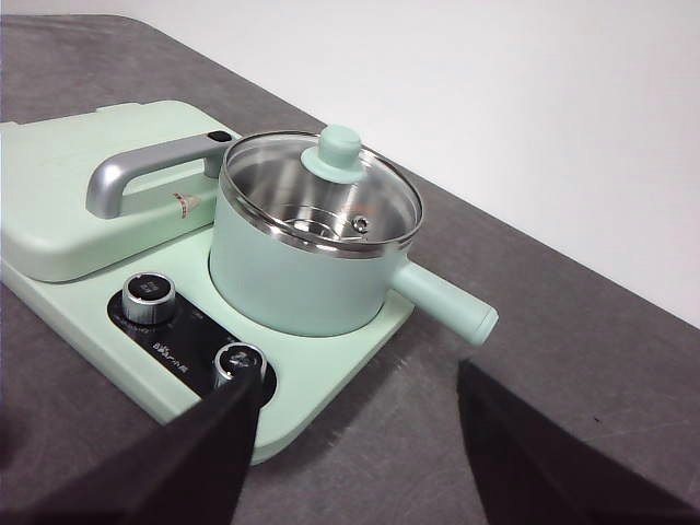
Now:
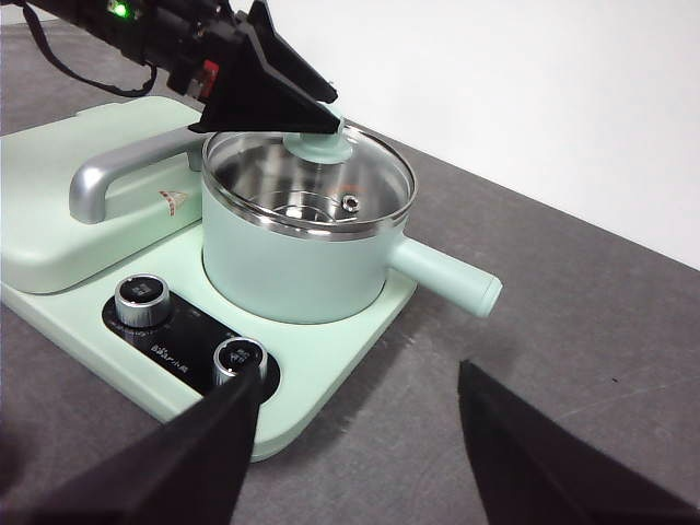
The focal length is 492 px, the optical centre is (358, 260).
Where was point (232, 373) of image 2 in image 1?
[231, 376]
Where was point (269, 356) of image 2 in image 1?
[268, 363]
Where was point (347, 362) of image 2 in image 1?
[341, 377]
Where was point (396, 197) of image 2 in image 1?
[403, 222]
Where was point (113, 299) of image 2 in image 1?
[120, 293]
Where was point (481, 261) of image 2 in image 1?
[475, 292]
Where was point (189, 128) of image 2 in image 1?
[209, 136]
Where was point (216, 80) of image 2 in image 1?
moved
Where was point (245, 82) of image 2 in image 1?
moved
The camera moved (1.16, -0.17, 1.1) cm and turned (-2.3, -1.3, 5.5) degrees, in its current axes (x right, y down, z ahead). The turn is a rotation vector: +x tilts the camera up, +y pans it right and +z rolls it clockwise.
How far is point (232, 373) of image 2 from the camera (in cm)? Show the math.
Same point in image 1: (231, 376)
Lens distortion: small
Without the rotation = (231, 376) rotated by (2.3, 1.3, -5.5) degrees = (254, 366)
Disparity in x = 254 − 232 = 22 px
Pixels from centre = 254 − 358 = -104 px
Depth = (focal length × move right − pixels from centre × move ahead) / disparity = (492 × 1.16 − (-104) × 1.1) / 22 = (570.72 − (-114.4)) / 22 = 685.12 / 22 = 31.1 cm
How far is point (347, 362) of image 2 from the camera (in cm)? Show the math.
Same point in image 1: (341, 377)
Lens distortion: small
Without the rotation = (341, 377) rotated by (2.3, 1.3, -5.5) degrees = (363, 357)
Disparity in x = 363 − 347 = 16 px
Pixels from centre = 363 − 358 = 5 px
Depth = (focal length × move right − pixels from centre × move ahead) / disparity = (492 × 1.16 − 5 × 1.1) / 16 = (570.72 − 5.5) / 16 = 565.22 / 16 = 35.3 cm
